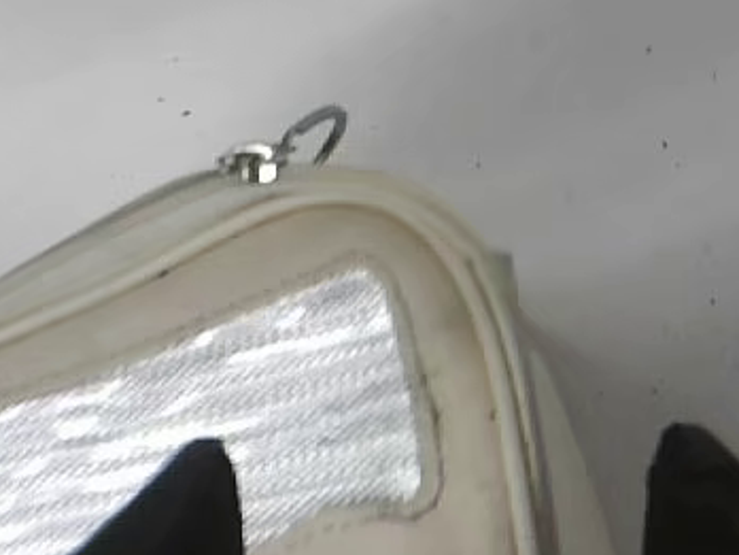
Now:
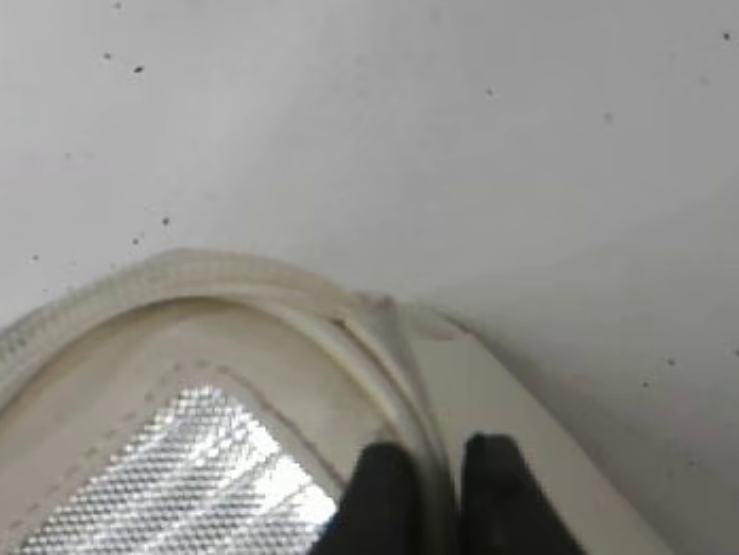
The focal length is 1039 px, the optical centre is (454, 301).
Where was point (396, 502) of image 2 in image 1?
on the gripper
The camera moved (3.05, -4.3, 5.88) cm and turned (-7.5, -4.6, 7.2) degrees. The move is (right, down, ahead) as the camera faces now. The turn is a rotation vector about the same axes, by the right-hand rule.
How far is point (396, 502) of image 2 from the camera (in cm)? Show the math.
Match in image 1: it moves with the camera, so can't triangulate
Depth by eye ≈ 9.9 cm
